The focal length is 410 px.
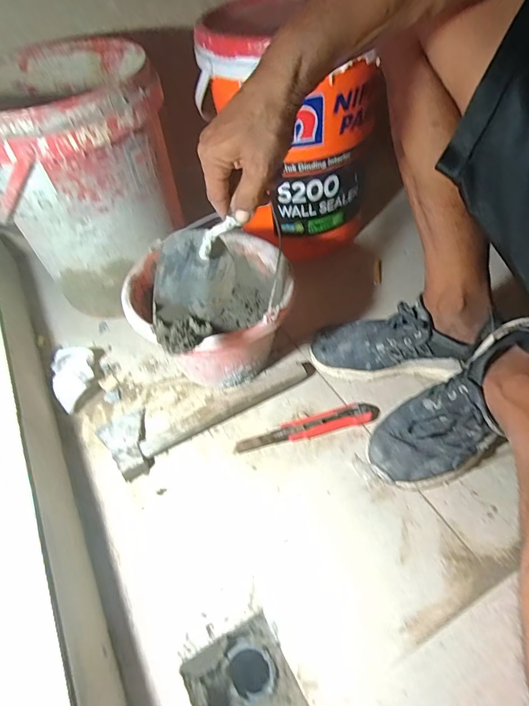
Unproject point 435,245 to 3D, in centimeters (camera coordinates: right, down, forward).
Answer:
(22.0, -13.8, 52.4)

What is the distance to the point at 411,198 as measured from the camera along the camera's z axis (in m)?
0.54

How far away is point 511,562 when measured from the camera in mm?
464

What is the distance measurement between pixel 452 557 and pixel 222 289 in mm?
412

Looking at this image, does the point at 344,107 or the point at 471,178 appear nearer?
the point at 471,178

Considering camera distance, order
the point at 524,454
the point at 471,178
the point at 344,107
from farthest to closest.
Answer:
the point at 344,107, the point at 471,178, the point at 524,454

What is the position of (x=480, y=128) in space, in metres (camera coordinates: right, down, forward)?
(0.217, -0.225, 0.409)

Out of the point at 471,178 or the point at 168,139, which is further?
the point at 168,139

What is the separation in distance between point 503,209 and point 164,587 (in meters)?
0.57

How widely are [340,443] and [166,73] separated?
2.778 ft

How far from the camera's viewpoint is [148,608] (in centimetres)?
47.0

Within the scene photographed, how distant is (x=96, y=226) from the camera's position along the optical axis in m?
0.63

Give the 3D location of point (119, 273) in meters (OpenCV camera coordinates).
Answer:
(-0.251, -0.137, 0.705)

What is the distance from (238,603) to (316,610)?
0.09 m

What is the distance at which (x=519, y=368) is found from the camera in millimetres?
446

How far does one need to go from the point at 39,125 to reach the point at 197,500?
0.52 metres

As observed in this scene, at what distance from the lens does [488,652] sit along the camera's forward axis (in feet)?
1.07

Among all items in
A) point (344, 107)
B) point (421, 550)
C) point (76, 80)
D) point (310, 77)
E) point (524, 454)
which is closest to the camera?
point (310, 77)

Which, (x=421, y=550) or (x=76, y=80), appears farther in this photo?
(x=76, y=80)

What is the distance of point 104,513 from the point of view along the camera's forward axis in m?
0.55

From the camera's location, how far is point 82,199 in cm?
59.2

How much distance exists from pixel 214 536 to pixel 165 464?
0.416ft

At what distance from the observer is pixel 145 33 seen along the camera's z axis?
77.5 centimetres
